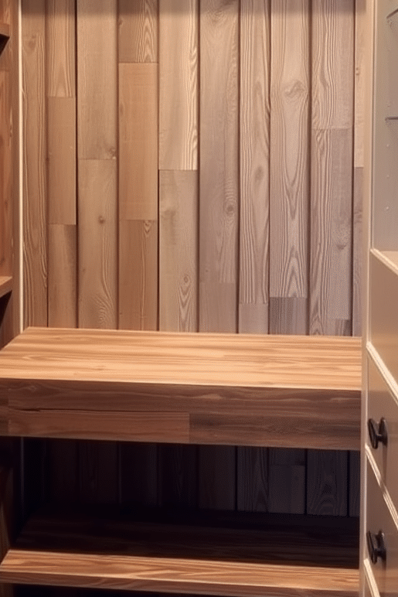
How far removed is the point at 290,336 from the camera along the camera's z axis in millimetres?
2291

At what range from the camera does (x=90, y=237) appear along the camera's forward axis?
2.31 m

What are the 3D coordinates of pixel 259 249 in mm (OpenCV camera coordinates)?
(160, -132, 2269)

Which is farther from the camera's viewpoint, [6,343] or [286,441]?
[6,343]

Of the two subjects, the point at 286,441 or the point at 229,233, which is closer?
the point at 286,441

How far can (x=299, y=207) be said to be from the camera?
88.2 inches

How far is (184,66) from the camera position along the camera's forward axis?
222 centimetres

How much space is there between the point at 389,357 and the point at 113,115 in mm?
1108

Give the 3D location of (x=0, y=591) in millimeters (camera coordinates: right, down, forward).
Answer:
(-516, 754, 2287)

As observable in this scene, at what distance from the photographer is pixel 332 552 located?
219 cm

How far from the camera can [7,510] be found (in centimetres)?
224

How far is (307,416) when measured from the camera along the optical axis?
1.91m

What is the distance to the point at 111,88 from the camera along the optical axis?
2.24m

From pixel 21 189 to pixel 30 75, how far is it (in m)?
0.31

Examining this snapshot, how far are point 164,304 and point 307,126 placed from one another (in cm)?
61

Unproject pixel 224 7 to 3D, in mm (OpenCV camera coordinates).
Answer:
(68, -765, 2178)

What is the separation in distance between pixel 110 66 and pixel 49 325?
728mm

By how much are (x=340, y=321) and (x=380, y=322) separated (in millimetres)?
721

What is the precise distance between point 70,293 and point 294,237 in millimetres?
629

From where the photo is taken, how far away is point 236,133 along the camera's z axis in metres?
2.23
